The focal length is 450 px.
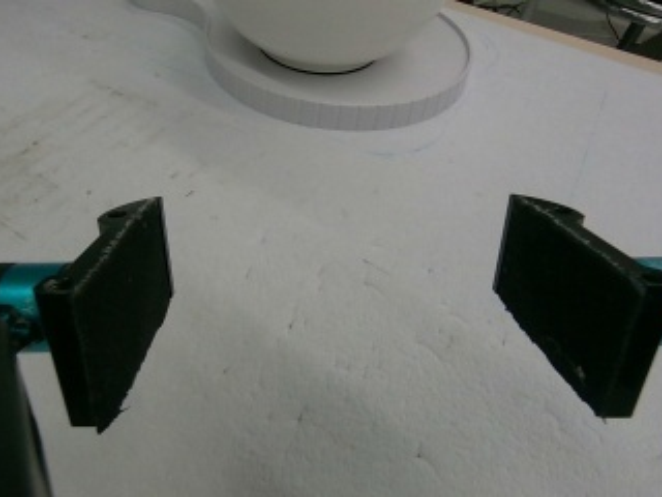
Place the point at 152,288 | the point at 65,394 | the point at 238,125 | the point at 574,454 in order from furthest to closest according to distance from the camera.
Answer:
the point at 238,125 → the point at 574,454 → the point at 152,288 → the point at 65,394

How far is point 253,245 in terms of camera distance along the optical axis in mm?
184

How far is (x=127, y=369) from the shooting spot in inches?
3.37

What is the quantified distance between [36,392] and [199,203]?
9.6cm

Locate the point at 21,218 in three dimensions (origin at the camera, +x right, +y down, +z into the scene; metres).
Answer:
(-0.125, -0.012, 0.171)

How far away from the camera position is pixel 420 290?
18.0cm

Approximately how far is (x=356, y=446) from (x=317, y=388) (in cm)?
2.2

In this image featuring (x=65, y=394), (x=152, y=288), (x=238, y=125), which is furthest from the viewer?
(x=238, y=125)

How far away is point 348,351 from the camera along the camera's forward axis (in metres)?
0.158

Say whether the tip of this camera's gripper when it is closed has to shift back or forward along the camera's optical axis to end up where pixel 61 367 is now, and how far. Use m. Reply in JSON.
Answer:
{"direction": "back", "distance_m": 0.041}

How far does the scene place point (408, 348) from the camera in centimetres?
16.2

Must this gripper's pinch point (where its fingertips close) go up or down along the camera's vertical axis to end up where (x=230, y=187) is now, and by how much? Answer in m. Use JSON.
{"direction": "up", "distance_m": 0.037}

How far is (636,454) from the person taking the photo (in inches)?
5.82

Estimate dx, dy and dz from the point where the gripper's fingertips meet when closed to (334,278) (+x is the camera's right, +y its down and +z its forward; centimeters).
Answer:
(0.1, 0.3, 6.5)

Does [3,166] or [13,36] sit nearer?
[3,166]

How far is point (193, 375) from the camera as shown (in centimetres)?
14.4

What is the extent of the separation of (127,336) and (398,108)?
196 millimetres

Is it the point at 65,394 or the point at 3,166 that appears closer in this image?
the point at 65,394

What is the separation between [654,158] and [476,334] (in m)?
0.173

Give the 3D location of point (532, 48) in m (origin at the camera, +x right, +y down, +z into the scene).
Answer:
(0.144, -0.143, 0.333)

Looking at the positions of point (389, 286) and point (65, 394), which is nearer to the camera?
point (65, 394)

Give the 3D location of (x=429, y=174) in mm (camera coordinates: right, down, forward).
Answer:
(48, -36, 227)

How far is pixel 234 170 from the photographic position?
0.211 m

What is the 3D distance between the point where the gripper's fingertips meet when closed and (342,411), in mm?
53

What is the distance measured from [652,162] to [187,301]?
25.5 centimetres

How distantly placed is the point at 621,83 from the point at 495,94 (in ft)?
0.314

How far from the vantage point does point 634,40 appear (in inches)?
38.22
